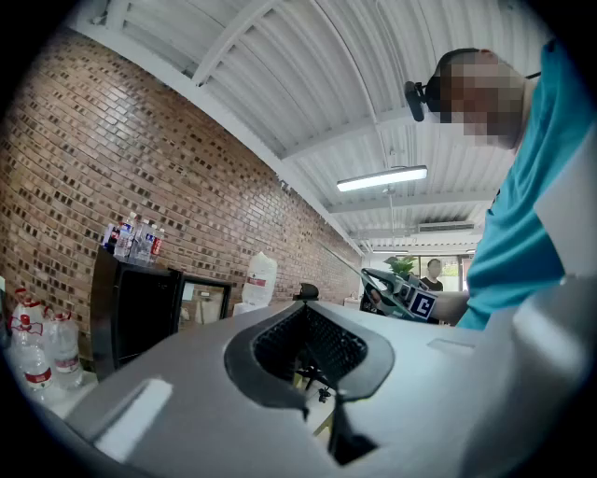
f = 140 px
closer one? the spot at (316, 355) / the spot at (373, 330) Answer: The closer one is the spot at (373, 330).
closer one? the spot at (315, 320) / the spot at (217, 348) Answer: The closer one is the spot at (217, 348).
Range to the spot at (210, 338)? Answer: Around 5.3 centimeters.
Find the distance between the spot at (373, 330) and the spot at (207, 348). Answer: About 8.1 centimeters apart.
Give me the depth of the spot at (239, 333). Answer: The spot at (239, 333) sits about 6.0 centimeters away.
